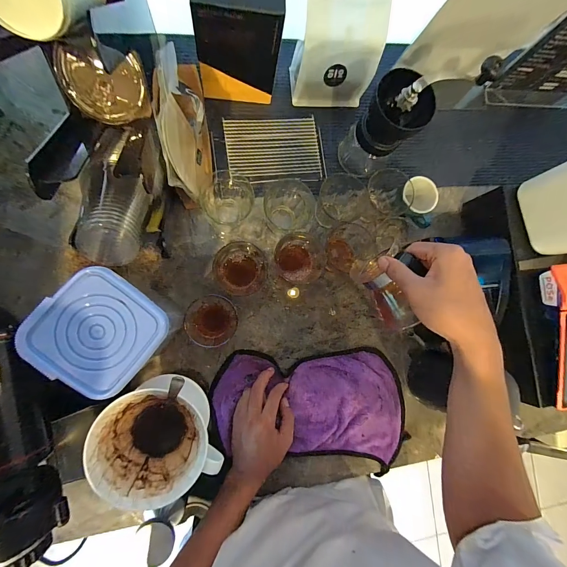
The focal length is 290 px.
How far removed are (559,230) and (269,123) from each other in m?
0.501

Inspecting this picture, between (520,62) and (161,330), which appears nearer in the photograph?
(161,330)

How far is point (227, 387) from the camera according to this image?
46.6 cm

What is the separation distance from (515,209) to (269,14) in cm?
46.1

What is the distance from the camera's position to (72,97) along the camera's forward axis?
362 millimetres

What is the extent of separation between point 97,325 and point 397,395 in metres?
0.472

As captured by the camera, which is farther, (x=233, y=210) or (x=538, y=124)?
(x=538, y=124)

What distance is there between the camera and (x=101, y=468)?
287 mm

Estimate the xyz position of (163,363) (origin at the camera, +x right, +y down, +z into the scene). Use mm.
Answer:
(-190, 127, 463)

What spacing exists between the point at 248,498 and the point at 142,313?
0.965ft

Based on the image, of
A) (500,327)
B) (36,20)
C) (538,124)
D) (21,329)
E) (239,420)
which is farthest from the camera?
(538,124)

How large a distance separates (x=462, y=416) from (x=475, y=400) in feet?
0.087

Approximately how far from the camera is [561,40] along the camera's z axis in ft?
1.606

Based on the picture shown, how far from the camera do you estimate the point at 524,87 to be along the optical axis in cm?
59.0

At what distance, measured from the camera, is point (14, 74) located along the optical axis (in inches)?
17.67

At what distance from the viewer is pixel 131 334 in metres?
0.290

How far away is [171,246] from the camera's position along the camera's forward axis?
1.579ft

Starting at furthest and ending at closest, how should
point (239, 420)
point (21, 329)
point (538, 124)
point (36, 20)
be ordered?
point (538, 124) → point (239, 420) → point (21, 329) → point (36, 20)

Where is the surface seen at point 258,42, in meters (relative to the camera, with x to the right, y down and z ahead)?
(-0.034, -0.329, 0.400)

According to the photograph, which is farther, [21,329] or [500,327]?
[500,327]

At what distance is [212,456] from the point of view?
1.031 feet

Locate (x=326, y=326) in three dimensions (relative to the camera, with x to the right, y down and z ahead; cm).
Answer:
(7.6, 7.6, 51.4)

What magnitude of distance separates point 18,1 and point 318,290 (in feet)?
1.476
